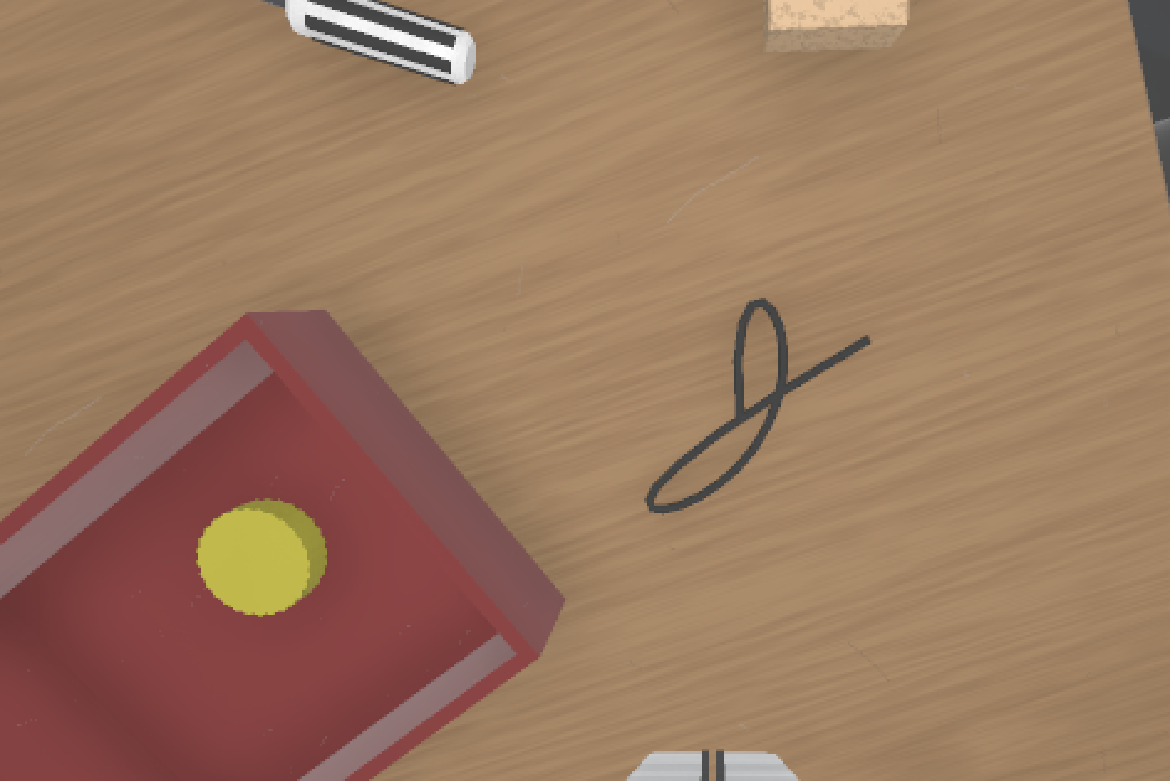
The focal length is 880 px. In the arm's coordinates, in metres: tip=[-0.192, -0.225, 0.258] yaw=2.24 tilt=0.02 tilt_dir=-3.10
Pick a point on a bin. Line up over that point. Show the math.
Bin: pixel (187, 685)
Where the gripper would land: (706, 447)
Offset right in the image ≈ -0.267 m
Offset up in the image ≈ -0.123 m
Image right, in the arm's axes = (cos(yaw), sin(yaw)) = (cos(2.24), sin(2.24)) = (-0.620, 0.784)
Image up, in the arm's axes = (-sin(yaw), cos(yaw)) = (-0.784, -0.620)
Move = offset right · image right + offset up · image up = -0.267 · (-0.620, 0.784) + (-0.123) · (-0.784, -0.620) = (0.262, -0.133) m
Goal = tip + move = (-0.192, -0.225) + (0.262, -0.133) = (0.070, -0.358) m
Length of the move = √(0.262² + (-0.133)²) = 0.294 m
Lined up before moving (within 0.02 m)? 0.294 ≥ 0.02, so no
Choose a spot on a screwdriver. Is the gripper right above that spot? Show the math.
Screwdriver: pixel (353, 23)
Where the gripper would land: (706, 447)
Offset right in the image ≈ -0.144 m
Offset up in the image ≈ 0.179 m
Image right, in the arm's axes = (cos(yaw), sin(yaw)) = (cos(2.24), sin(2.24)) = (-0.620, 0.784)
Image up, in the arm's axes = (-sin(yaw), cos(yaw)) = (-0.784, -0.620)
Move = offset right · image right + offset up · image up = -0.144 · (-0.620, 0.784) + 0.179 · (-0.784, -0.620) = (-0.051, -0.224) m
Goal = tip + move = (-0.192, -0.225) + (-0.051, -0.224) = (-0.243, -0.449) m
Length of the move = √((-0.051)² + (-0.224)²) = 0.230 m
Lined up (within 0.02 m)? 0.230 ≥ 0.02, so no
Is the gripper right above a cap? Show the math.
Cap: pixel (261, 556)
Where the gripper would land: (706, 447)
Offset right in the image ≈ -0.209 m
Offset up in the image ≈ -0.049 m
Image right, in the arm's axes = (cos(yaw), sin(yaw)) = (cos(2.24), sin(2.24)) = (-0.620, 0.784)
Image up, in the arm's axes = (-sin(yaw), cos(yaw)) = (-0.784, -0.620)
Move = offset right · image right + offset up · image up = -0.209 · (-0.620, 0.784) + (-0.049) · (-0.784, -0.620) = (0.168, -0.133) m
Goal = tip + move = (-0.192, -0.225) + (0.168, -0.133) = (-0.024, -0.358) m
Length of the move = √(0.168² + (-0.133)²) = 0.214 m
Lined up (within 0.02 m)? 0.214 ≥ 0.02, so no
